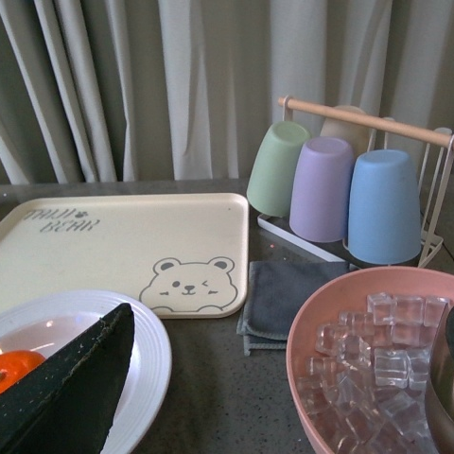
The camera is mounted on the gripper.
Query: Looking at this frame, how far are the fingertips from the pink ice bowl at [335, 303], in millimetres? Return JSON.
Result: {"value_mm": 230}
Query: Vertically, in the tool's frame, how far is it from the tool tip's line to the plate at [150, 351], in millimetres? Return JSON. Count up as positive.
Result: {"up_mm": -193}
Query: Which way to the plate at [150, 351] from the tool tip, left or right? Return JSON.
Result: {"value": "left"}
